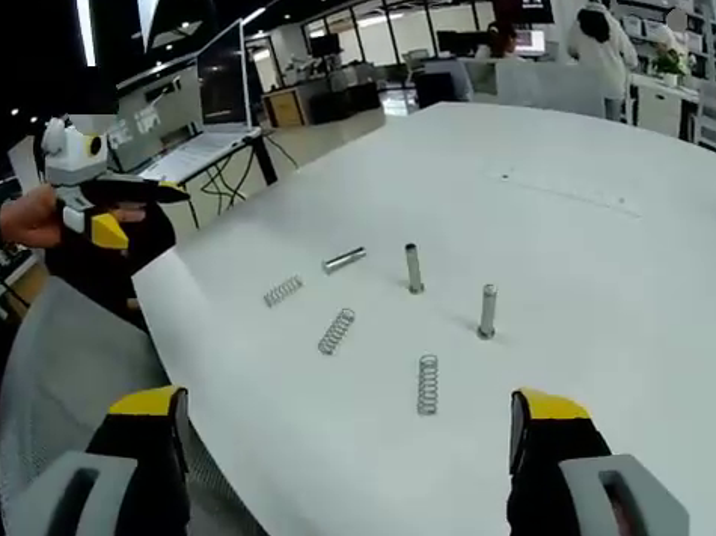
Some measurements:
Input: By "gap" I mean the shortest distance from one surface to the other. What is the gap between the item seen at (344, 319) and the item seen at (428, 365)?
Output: about 8.5 centimeters
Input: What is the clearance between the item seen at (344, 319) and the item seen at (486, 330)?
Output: about 13.0 centimeters
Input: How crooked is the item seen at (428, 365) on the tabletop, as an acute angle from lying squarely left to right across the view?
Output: about 82 degrees
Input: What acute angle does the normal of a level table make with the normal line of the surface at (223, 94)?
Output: about 78 degrees
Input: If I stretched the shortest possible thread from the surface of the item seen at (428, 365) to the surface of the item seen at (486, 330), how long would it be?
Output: about 4.8 centimeters
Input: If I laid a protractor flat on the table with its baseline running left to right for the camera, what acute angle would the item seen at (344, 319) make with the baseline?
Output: about 63 degrees
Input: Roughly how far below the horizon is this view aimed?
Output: about 37 degrees
